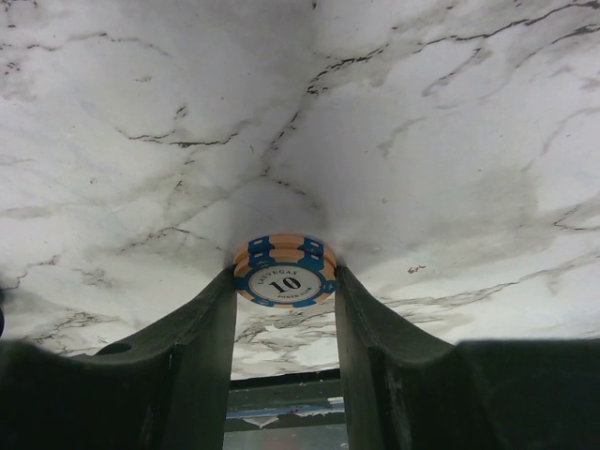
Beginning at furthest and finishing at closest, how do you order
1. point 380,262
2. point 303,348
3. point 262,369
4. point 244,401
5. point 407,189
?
point 244,401 > point 262,369 > point 303,348 > point 380,262 > point 407,189

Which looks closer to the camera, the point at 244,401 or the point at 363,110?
the point at 363,110

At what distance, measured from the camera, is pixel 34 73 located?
0.082 meters

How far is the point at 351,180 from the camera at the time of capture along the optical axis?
0.109m

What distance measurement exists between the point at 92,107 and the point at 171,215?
0.136ft

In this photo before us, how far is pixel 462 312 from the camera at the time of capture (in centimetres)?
17.8

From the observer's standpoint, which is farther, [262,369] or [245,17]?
[262,369]

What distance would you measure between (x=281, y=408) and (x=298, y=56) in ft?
1.004

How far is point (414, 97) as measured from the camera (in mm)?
88

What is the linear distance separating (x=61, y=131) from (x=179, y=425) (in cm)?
7.8

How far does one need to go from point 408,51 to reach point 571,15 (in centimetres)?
3.2

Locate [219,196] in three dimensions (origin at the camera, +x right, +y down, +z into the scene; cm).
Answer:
(-2.6, -0.9, 11.4)

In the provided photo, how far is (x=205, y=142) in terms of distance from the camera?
9.8cm

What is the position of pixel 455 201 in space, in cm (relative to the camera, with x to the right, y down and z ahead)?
(4.9, -0.8, 11.7)

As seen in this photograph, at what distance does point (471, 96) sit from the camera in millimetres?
88

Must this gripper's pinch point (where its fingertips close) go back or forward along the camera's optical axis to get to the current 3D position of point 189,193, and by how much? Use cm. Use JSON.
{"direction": "back", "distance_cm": 3.6}

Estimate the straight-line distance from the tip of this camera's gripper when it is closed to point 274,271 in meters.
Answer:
0.016

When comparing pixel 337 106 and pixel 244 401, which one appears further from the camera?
pixel 244 401

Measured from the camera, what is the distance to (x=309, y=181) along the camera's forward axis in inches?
4.31

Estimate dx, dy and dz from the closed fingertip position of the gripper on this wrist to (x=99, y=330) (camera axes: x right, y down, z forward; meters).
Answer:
(-0.100, 0.035, 0.042)

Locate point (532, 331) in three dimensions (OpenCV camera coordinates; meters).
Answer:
(0.124, 0.056, 0.196)

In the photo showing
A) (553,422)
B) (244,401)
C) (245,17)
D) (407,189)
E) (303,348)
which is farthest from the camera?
(244,401)

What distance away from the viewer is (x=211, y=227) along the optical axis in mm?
126

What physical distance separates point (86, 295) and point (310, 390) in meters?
0.186

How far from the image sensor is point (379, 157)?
0.336 feet

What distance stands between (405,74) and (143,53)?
0.191 feet

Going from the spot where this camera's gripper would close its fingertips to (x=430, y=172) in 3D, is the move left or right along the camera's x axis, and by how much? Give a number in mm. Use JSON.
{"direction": "right", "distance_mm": 43}
